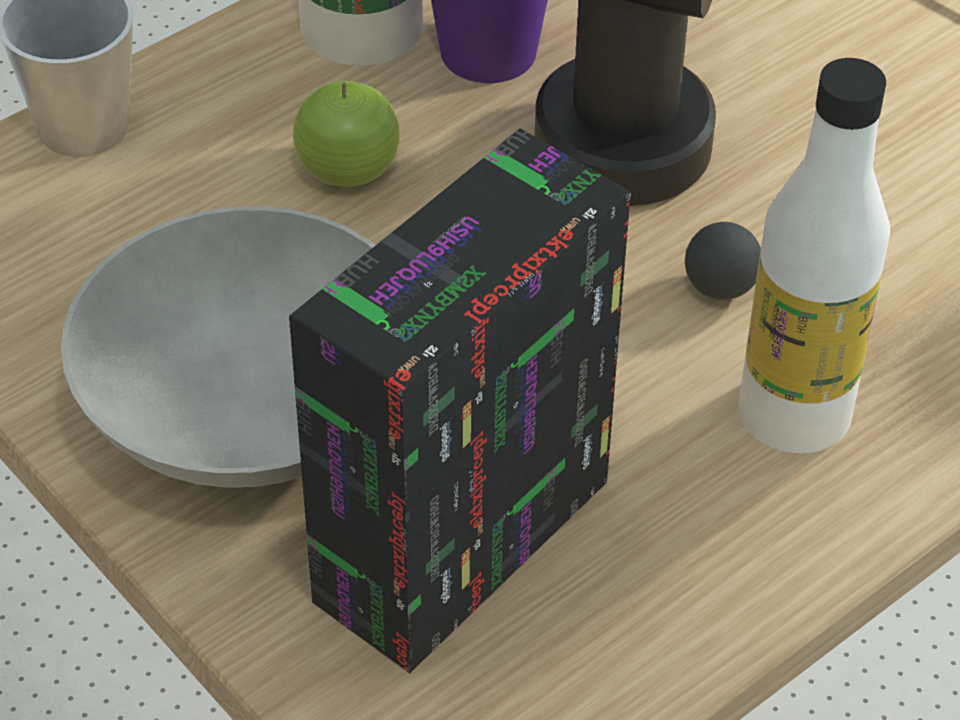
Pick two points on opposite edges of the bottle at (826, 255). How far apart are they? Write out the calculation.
Real size ≈ 5.8 cm
Edge pixels: (762, 243), (882, 267)
Apparent size = √((882 − 762)² + (267 − 243)²) = 122 px
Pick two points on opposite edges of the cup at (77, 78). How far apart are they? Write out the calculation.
Real size ≈ 6.4 cm
Edge pixels: (16, 78), (130, 78)
Apparent size = 130 − 16 = 114 px
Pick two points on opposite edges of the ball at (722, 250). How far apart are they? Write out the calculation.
Real size ≈ 4.1 cm
Edge pixels: (716, 298), (727, 222)
Apparent size = √((727 − 716)² + (298 − 222)²) = 77 px
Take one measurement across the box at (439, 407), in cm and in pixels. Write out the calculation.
Real size ≈ 21.0 cm
Edge pixels: (307, 535), (627, 225)
Apparent size = √((627 − 307)² + (535 − 225)²) = 446 px
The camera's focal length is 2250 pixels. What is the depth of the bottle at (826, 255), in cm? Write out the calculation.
Distance = focal length × real size / apparent size = 2250 × 5.8 / 122 = 107.0 cm
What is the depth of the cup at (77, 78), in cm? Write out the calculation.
Distance = focal length × real size / apparent size = 2250 × 6.4 / 114 = 126.3 cm
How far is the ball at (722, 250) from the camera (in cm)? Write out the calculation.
Distance = focal length × real size / apparent size = 2250 × 4.1 / 77 = 119.8 cm
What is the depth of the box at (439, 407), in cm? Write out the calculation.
Distance = focal length × real size / apparent size = 2250 × 21.0 / 446 = 105.9 cm
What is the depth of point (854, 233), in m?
1.061
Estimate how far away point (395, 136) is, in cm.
127.9
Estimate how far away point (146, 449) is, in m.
1.146
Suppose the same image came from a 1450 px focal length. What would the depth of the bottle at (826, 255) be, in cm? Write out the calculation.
Distance = focal length × real size / apparent size = 1450 × 5.8 / 122 = 68.9 cm
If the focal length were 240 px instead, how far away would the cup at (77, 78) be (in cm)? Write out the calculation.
Distance = focal length × real size / apparent size = 240 × 6.4 / 114 = 13.5 cm
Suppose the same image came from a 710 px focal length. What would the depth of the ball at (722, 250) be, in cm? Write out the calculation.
Distance = focal length × real size / apparent size = 710 × 4.1 / 77 = 37.8 cm
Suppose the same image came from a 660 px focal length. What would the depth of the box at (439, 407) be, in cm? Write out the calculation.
Distance = focal length × real size / apparent size = 660 × 21.0 / 446 = 31.1 cm
